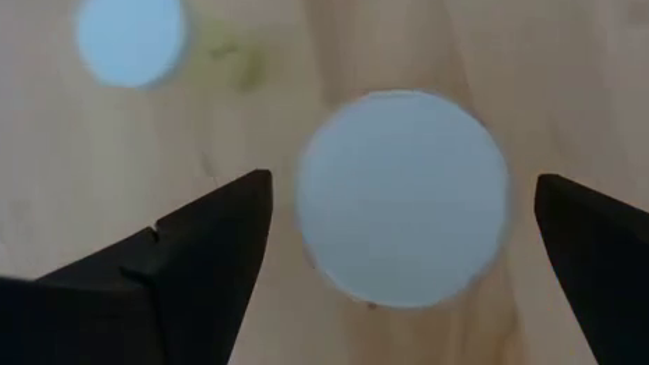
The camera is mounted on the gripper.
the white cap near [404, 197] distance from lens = 10 cm
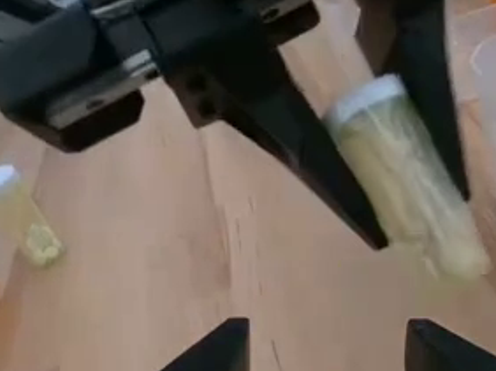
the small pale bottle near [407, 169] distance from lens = 16 cm
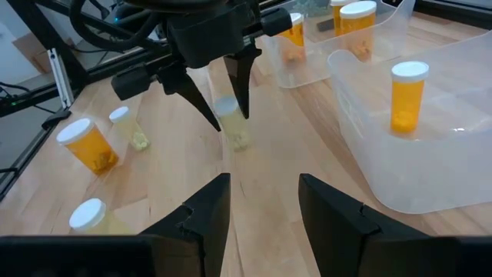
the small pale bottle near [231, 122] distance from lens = 27 cm
